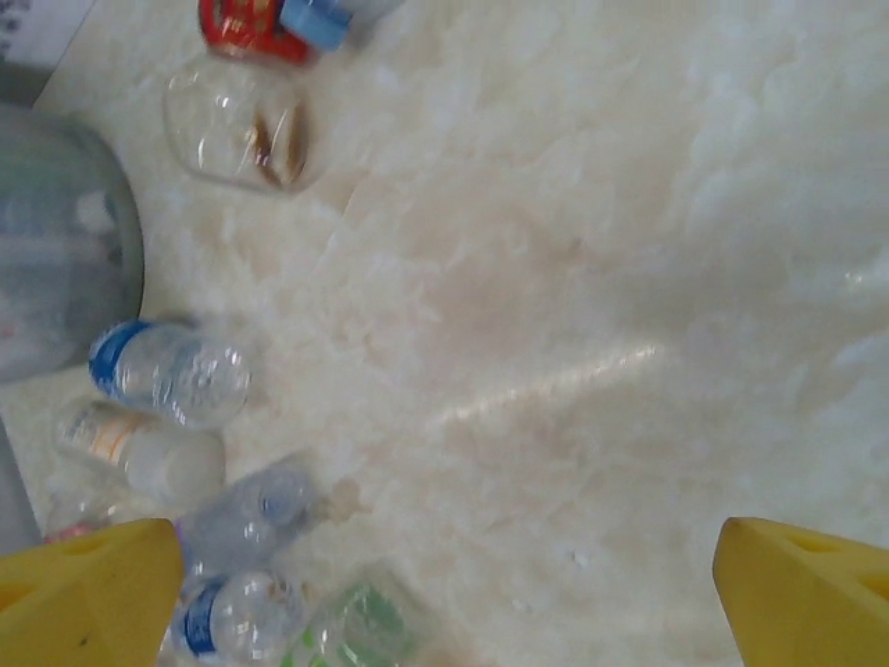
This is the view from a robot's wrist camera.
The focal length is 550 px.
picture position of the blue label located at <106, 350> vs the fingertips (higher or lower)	higher
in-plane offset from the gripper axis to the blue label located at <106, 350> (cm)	23.4 to the left, 9.8 down
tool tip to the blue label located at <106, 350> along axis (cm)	26.7
